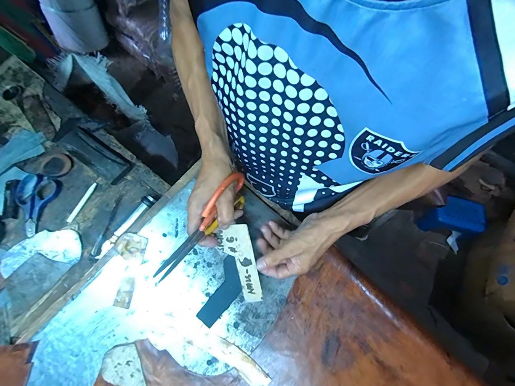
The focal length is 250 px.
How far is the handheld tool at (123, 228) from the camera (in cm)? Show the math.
Edge pixels: (155, 194), (94, 257)
Actual size across the line of sight ~ 16.1 cm
Size in the image = sqrt((155 - 94)**2 + (257 - 194)**2) = 88 px
Depth = focal length * actual size / size in the image = 250 * 16.1 / 88 = 45.7 cm
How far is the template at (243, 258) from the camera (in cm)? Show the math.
Edge pixels: (230, 225), (249, 302)
Actual size across the line of sight ~ 12.4 cm
Size in the image = sqrt((249 - 230)**2 + (302 - 225)**2) = 79 px
Depth = focal length * actual size / size in the image = 250 * 12.4 / 79 = 39.2 cm
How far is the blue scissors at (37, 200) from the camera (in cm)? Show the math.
Edge pixels: (59, 180), (26, 236)
Actual size across the line of sight ~ 12.4 cm
Size in the image = sqrt((59 - 26)**2 + (236 - 180)**2) = 65 px
Depth = focal length * actual size / size in the image = 250 * 12.4 / 65 = 47.7 cm
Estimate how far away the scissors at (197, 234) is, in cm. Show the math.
Edge pixels: (240, 172), (159, 282)
Actual size across the line of sight ~ 19.7 cm
Size in the image = sqrt((240 - 159)**2 + (282 - 172)**2) = 137 px
Depth = focal length * actual size / size in the image = 250 * 19.7 / 137 = 35.9 cm
